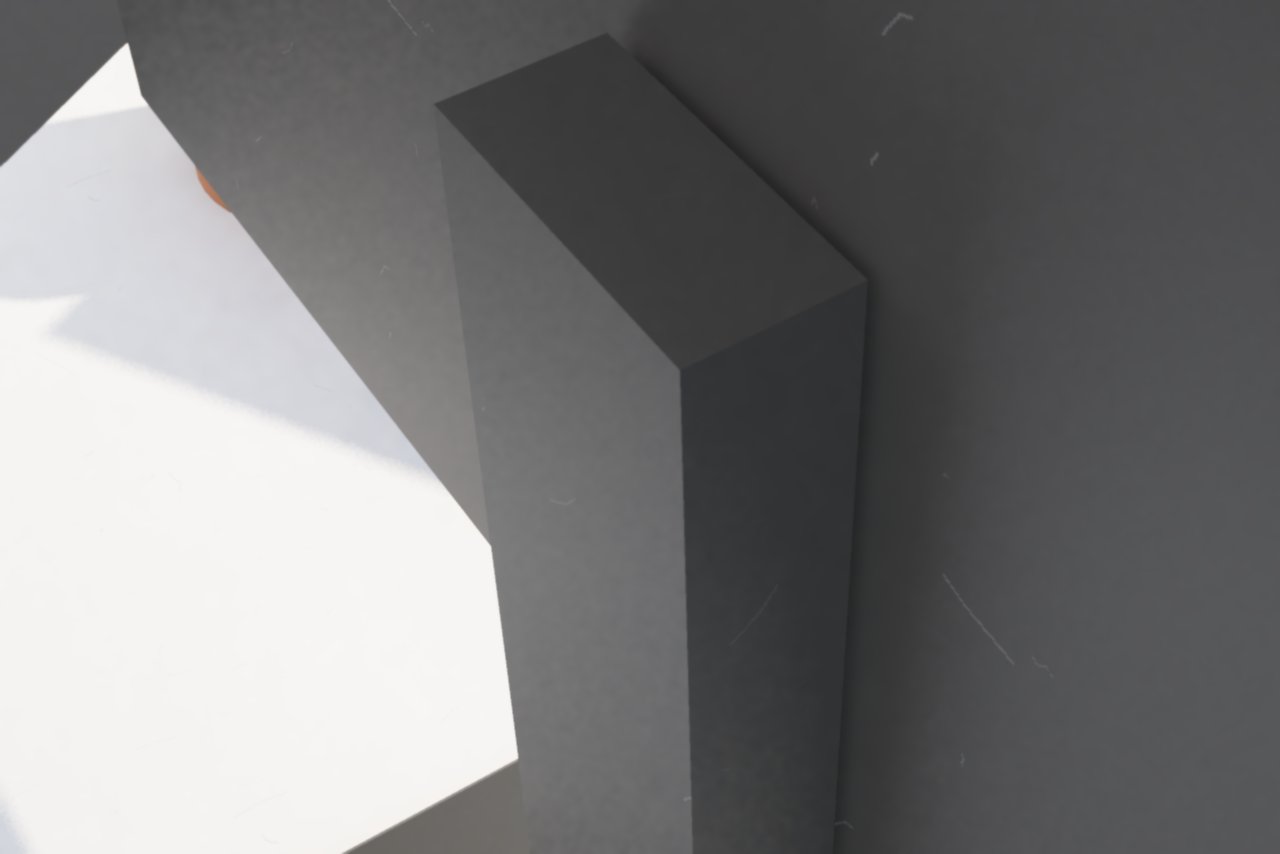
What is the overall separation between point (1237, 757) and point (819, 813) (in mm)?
107

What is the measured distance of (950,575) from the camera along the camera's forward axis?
0.848 ft

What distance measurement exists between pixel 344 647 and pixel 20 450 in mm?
121

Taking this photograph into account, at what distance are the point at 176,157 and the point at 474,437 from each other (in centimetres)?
32.6

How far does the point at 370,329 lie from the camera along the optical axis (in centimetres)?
43.7

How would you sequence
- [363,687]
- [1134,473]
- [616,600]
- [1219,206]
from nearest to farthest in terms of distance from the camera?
[1219,206], [1134,473], [616,600], [363,687]

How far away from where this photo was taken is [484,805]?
1.689 ft

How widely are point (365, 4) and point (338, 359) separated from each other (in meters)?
0.285

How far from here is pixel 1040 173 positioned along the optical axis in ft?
0.676

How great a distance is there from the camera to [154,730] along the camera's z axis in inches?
21.44

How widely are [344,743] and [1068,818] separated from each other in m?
0.309

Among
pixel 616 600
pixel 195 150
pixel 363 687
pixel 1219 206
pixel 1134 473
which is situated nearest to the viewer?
pixel 1219 206

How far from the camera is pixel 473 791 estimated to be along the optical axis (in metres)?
0.518

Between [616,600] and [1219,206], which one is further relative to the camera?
[616,600]

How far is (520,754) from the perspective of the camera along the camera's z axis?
36.6 cm

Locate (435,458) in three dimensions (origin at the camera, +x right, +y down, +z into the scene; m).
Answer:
(-0.041, 0.006, 0.435)

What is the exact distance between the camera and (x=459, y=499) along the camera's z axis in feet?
1.420

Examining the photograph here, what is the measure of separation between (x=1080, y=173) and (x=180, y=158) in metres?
0.534

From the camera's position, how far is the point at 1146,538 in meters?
0.217

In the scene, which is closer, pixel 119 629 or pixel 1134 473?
pixel 1134 473

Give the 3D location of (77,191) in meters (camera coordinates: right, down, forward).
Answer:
(-0.178, -0.074, 0.687)

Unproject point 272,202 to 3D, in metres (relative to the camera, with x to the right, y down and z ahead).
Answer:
(-0.078, -0.048, 0.462)

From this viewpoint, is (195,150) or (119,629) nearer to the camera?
(195,150)
